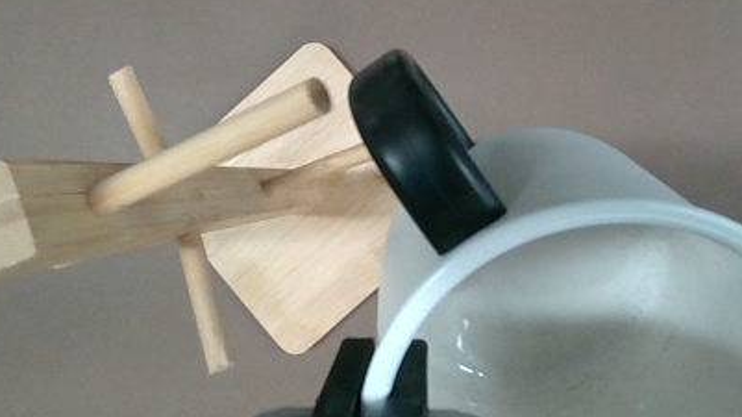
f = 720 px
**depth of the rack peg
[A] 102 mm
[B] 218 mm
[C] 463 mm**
C

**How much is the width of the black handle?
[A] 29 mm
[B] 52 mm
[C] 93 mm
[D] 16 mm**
D

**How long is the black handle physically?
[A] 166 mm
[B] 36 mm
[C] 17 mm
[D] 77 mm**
B

